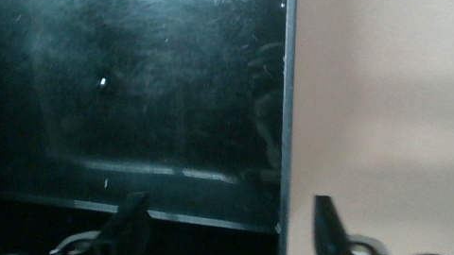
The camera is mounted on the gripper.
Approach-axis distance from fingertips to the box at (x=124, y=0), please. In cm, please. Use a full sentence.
The box lies ahead of the gripper tips, along the gripper axis, by 12.1cm.

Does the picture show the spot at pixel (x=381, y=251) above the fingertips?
No.

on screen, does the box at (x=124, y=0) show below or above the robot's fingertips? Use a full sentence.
In the 2D image, the box at (x=124, y=0) is above the robot's fingertips.

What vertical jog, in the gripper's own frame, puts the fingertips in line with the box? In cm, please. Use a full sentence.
In the wrist view, the vertical jog that puts the tool tip in line with the box is 10.4cm up.

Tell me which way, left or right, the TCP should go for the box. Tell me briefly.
Measured against the claw, the box lies left.

